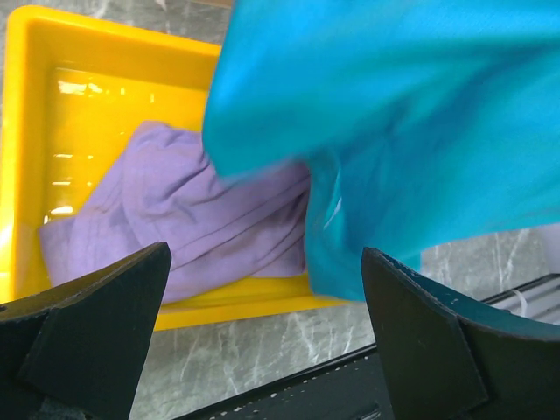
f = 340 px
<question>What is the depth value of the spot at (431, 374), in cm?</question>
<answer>8 centimeters.</answer>
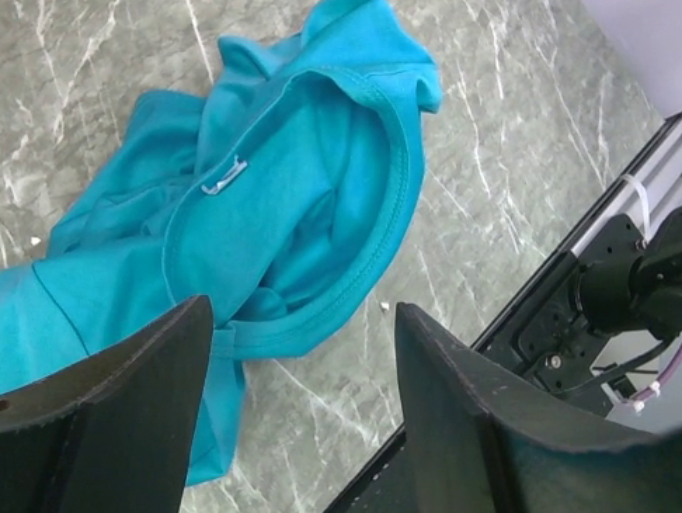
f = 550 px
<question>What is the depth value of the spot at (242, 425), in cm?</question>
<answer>36 centimeters.</answer>
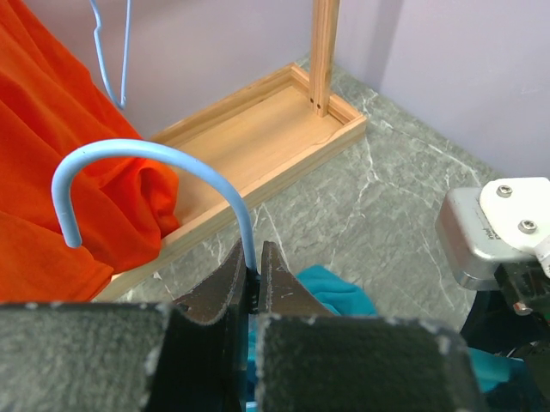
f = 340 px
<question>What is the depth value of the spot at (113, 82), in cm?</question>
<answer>62 centimeters.</answer>
